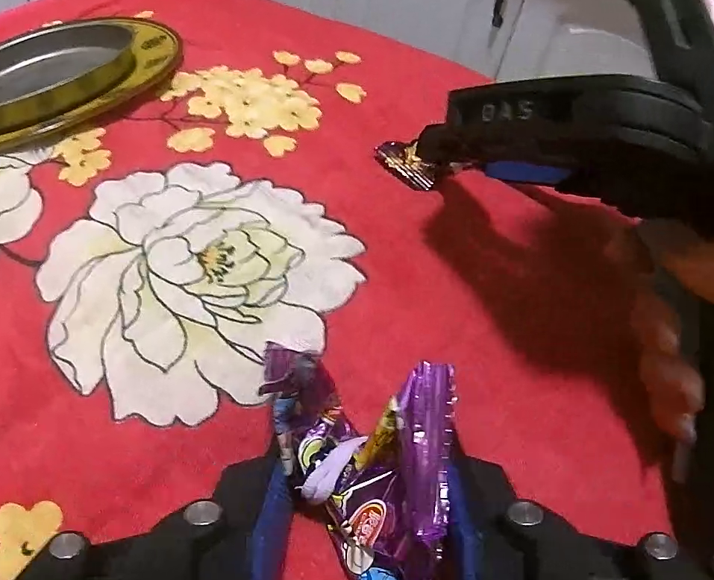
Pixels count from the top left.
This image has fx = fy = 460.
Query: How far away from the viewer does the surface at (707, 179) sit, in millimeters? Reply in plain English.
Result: The surface at (707, 179) sits 89 mm from the camera.
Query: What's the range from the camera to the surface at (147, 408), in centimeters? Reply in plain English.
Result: The distance between the lens and the surface at (147, 408) is 11.1 cm.
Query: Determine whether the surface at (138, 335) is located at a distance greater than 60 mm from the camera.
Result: Yes
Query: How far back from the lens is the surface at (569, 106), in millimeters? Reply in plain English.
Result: From where the picture was taken, the surface at (569, 106) is about 109 mm away.
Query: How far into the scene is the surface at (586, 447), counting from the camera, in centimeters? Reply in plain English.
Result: From the viewpoint of this photo, the surface at (586, 447) is 12.9 cm away.
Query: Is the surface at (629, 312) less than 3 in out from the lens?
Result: No
